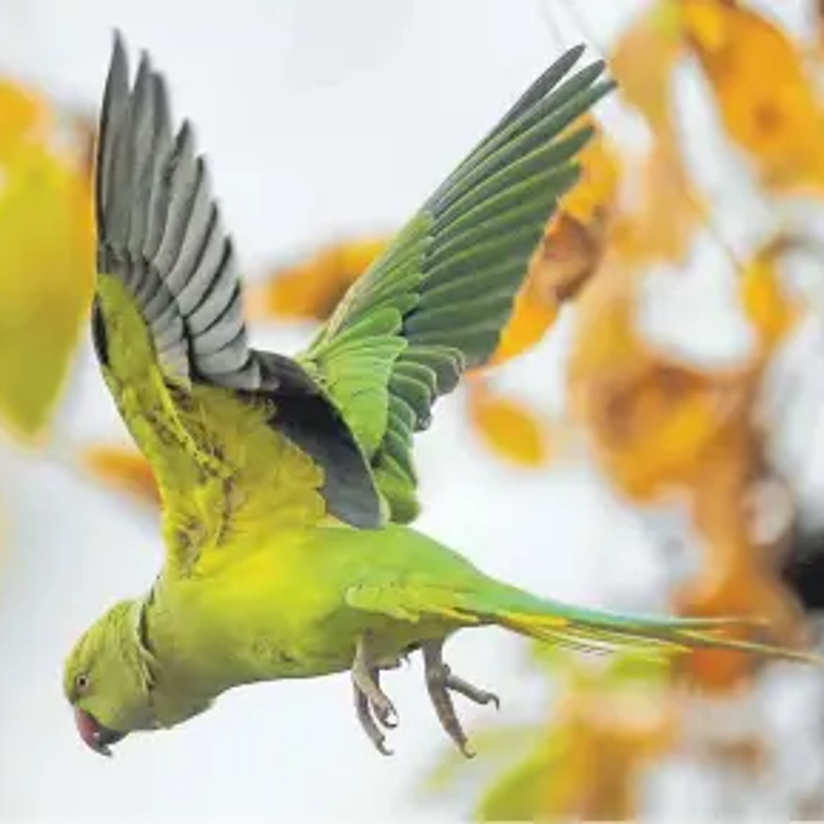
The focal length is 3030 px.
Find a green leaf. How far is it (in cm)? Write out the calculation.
Location: (27, 292)
Edge pixels: (12, 434), (41, 146)
Apparent span = √((41 − 12)² + (434 − 146)²) = 289 px
True span ≈ 10.5 cm
Depth = focal length × true span / apparent span = 3030 × 10.5 / 289 = 110.1 cm
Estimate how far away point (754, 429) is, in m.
1.302
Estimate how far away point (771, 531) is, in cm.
134.2
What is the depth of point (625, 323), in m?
1.297
